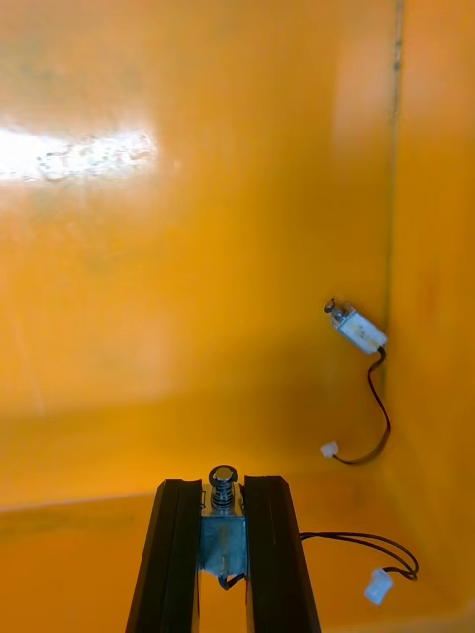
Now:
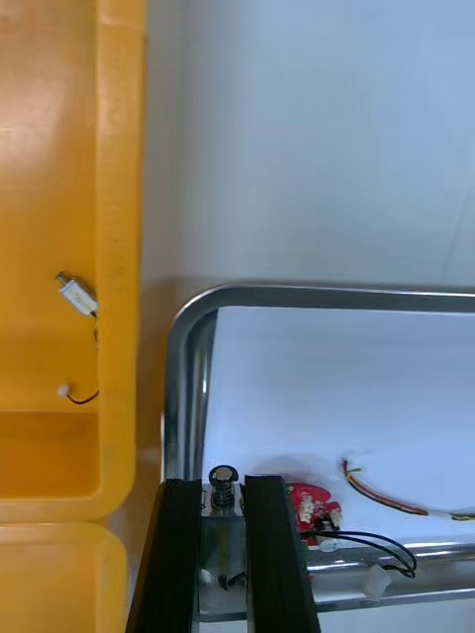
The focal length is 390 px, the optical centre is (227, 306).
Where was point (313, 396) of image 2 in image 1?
out of view
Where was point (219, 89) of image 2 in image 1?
out of view
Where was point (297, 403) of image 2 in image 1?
out of view
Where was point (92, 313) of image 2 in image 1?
[379, 349]
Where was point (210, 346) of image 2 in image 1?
out of view
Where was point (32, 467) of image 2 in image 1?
[344, 571]
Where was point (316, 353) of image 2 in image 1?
out of view
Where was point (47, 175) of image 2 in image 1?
[309, 168]
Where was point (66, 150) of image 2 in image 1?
[335, 127]
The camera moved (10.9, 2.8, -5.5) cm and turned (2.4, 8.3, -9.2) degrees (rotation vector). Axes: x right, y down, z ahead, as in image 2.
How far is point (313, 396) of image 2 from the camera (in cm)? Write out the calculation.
Same point in image 1: out of view, so can't triangulate
Estimated depth: about 26.6 cm
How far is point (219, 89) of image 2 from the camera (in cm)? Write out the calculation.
Same point in image 1: out of view, so can't triangulate
Estimated depth: about 20.1 cm
